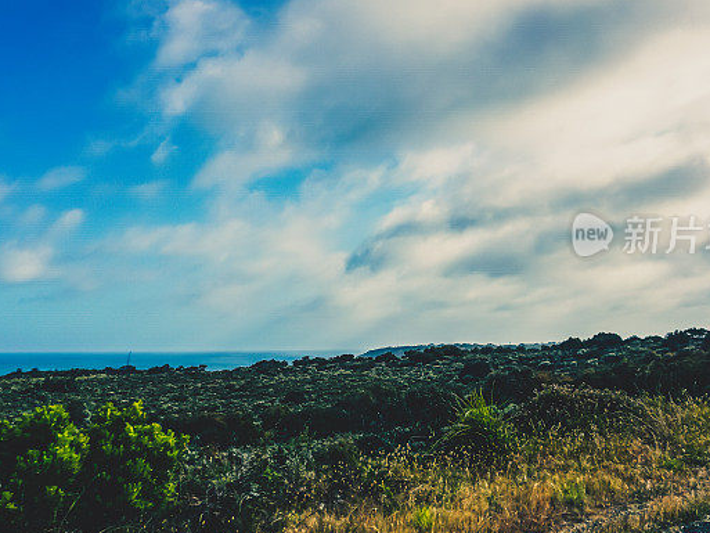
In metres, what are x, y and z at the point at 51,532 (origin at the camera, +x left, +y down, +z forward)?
(3.70, 3.23, 7.35)

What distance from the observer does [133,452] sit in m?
8.22

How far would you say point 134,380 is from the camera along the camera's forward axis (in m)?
36.5

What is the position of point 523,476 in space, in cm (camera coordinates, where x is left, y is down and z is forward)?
(-270, 340, 1011)

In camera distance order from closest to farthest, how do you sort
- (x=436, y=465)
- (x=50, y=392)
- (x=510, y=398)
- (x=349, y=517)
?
(x=349, y=517), (x=436, y=465), (x=510, y=398), (x=50, y=392)

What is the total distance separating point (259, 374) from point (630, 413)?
1153 inches

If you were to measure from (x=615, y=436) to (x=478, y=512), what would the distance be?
18.0ft

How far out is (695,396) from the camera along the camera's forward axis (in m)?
18.5

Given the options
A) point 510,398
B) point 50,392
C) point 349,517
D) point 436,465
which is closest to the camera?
point 349,517

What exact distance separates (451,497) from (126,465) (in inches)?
183

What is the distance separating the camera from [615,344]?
169 feet

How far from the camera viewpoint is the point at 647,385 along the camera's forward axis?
2328 centimetres

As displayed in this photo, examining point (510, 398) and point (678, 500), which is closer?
point (678, 500)

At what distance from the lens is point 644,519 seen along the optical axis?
759cm

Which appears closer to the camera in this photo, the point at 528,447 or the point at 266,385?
the point at 528,447

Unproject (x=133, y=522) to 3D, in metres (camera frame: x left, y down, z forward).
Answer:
(2.92, 3.36, 7.98)

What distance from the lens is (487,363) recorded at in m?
36.7

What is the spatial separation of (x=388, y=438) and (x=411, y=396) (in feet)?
22.3

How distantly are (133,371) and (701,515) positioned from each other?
4155 cm

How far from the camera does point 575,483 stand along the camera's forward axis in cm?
944

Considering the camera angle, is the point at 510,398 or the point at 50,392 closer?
the point at 510,398

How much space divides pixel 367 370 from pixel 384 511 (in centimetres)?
3030

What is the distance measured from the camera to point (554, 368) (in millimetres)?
33800
